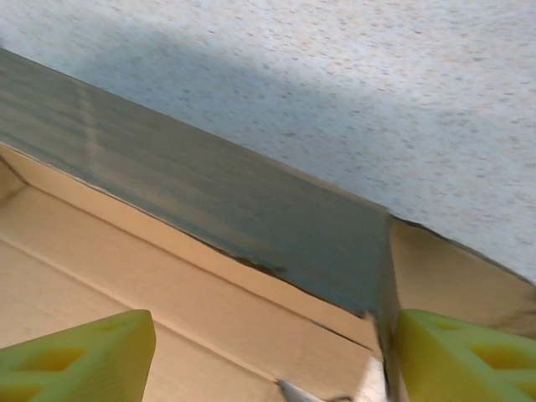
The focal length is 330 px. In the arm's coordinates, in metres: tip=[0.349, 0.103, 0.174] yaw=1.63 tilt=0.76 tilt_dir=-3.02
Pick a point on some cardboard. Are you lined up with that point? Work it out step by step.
Cardboard: pixel (260, 265)
Going straight down, the gripper lands at: (285, 312)
Offset right in the image ≈ -0.003 m
Offset up in the image ≈ 0.015 m
Image right, in the arm's axes = (cos(yaw), sin(yaw)) = (cos(1.63), sin(1.63)) = (-0.059, 0.998)
Image up, in the arm's axes = (-sin(yaw), cos(yaw)) = (-0.998, -0.059)
Move = offset right × image right + offset up × image up = -0.003 × (-0.059, 0.998) + 0.015 × (-0.998, -0.059) = (-0.015, -0.004) m
Target = tip + move = (0.349, 0.103) + (-0.015, -0.004) = (0.334, 0.099) m
Distance to move = √((-0.015)² + (-0.004)²) = 0.016 m
Lined up (within 0.02 m)? 0.016 < 0.02, so yes
